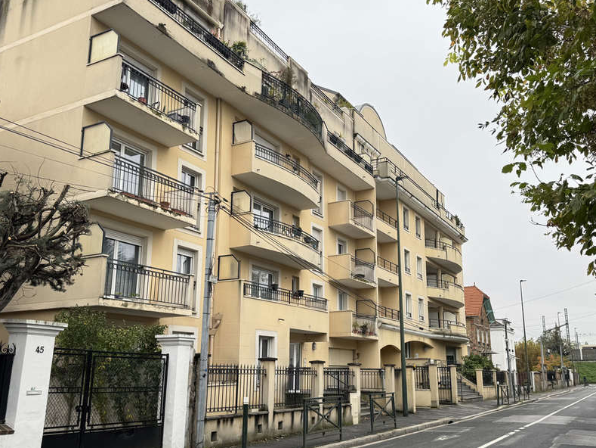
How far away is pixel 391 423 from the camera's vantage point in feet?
62.9

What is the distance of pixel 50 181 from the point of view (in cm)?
1668

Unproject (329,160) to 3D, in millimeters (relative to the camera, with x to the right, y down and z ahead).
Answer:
(1637, -3193, 27331)

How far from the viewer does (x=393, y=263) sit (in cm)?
3407

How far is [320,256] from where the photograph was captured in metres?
25.5

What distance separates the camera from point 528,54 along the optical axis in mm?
6667

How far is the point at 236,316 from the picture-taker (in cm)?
1899

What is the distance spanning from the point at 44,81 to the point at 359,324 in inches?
718

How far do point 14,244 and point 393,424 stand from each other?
14017mm

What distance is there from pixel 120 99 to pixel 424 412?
18.7m

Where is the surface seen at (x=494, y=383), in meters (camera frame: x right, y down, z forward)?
(13.94, 11.28, 36.65)

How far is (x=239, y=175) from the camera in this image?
21.4 metres

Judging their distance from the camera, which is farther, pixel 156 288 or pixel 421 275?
pixel 421 275

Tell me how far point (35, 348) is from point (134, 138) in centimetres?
964

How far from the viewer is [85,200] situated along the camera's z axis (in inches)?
612

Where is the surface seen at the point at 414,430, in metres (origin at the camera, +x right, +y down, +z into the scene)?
(3.99, 7.09, 17.78)

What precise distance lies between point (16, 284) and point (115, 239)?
6.10 metres

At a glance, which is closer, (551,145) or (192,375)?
(551,145)

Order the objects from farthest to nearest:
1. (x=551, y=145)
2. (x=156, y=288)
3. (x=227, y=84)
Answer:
(x=227, y=84) → (x=156, y=288) → (x=551, y=145)

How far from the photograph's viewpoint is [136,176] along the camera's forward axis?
17.1 m

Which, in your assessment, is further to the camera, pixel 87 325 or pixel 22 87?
pixel 22 87

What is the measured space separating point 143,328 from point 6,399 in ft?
17.6

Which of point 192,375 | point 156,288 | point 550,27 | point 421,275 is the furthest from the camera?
point 421,275
